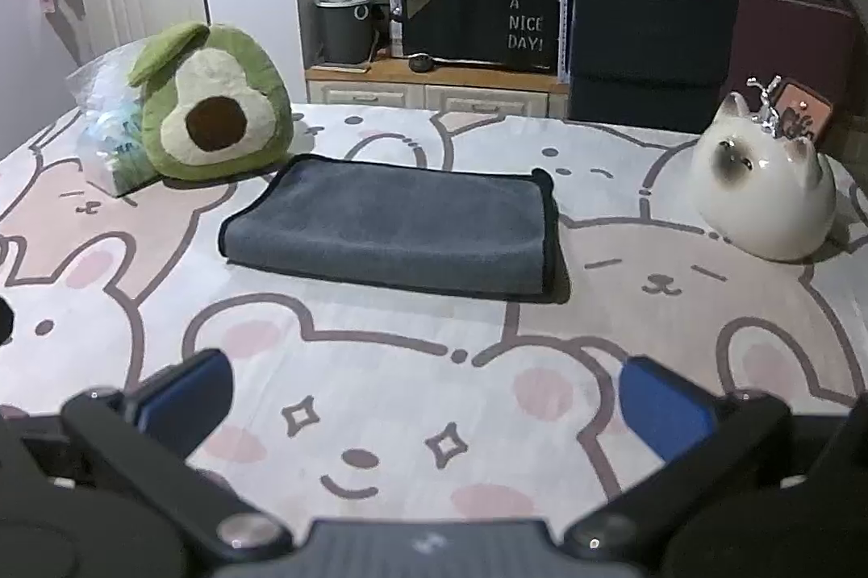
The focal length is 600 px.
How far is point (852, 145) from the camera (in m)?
2.014
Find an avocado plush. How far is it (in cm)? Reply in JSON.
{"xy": [215, 100], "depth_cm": 62.7}
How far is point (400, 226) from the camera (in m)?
0.554
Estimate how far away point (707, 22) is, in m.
1.189
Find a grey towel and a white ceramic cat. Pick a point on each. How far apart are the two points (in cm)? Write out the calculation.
Grey towel: pixel (336, 220), depth: about 56.1 cm
White ceramic cat: pixel (757, 187), depth: about 49.3 cm
Gap in the image plane: about 39.0 cm
Depth gap = 56.1 - 49.3 = 6.8 cm
Distance = sqrt(gap in the image plane^2 + depth gap^2) = sqrt(39.0^2 + 6.8^2) = 39.6 cm
